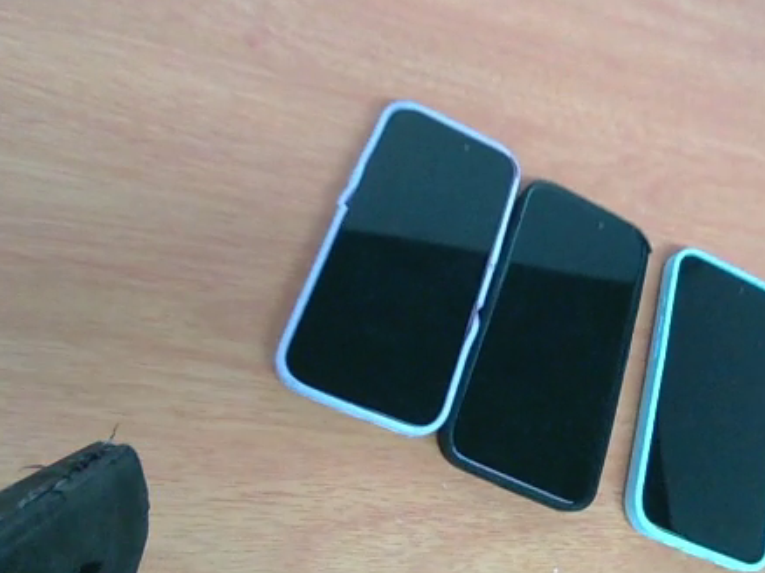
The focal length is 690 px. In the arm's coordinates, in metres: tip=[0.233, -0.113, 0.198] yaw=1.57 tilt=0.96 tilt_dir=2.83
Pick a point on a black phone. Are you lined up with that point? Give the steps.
Black phone: at (528, 425)
Going straight down, the gripper lands at: (263, 535)
Error right in the image ≈ 0.105 m
Error up in the image ≈ 0.047 m
Image right, in the arm's axes = (cos(yaw), sin(yaw)) = (cos(1.57), sin(1.57)) = (0.001, 1.000)
Image up, in the arm's axes = (-sin(yaw), cos(yaw)) = (-1.000, 0.001)
Move = error right × image right + error up × image up = 0.105 × (0.001, 1.000) + 0.047 × (-1.000, 0.001) = (-0.047, 0.105) m
Goal = tip + move = (0.233, -0.113) + (-0.047, 0.105) = (0.186, -0.008) m
Distance to move = √((-0.047)² + 0.105²) = 0.115 m
Lined up (within 0.02 m)? 0.115 ≥ 0.02, so no
